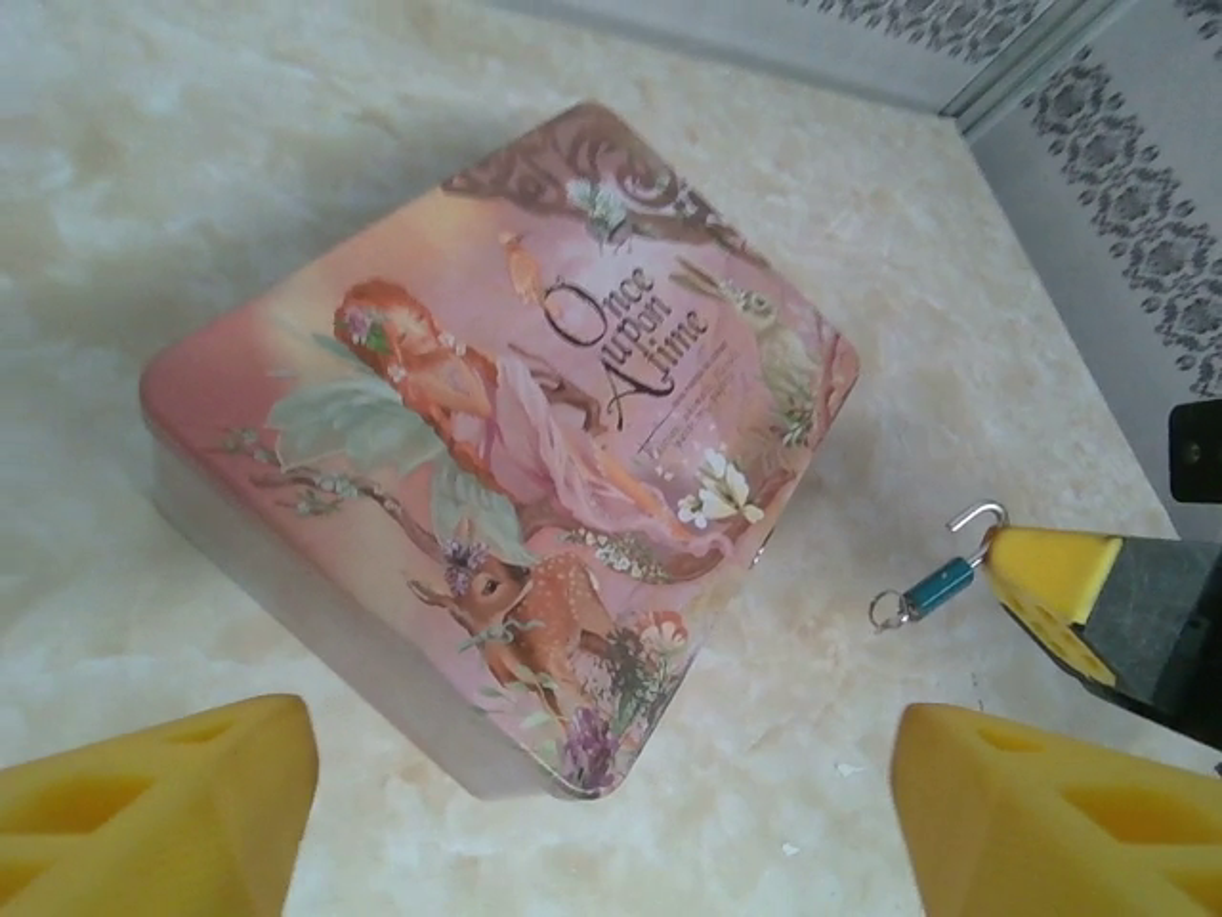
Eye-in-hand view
Query: I need the width of the pink tin at column 497, row 421.
Result: That'd be about 17.7 centimeters.
Query: Say which is more distant from the camera: the tabletop at column 172, row 172 or the padlock at column 936, row 585.
Result: Looks like the tabletop.
Query: How much does the pink tin at column 497, row 421 measure along its longest side?
Result: That's around 25.3 centimeters.
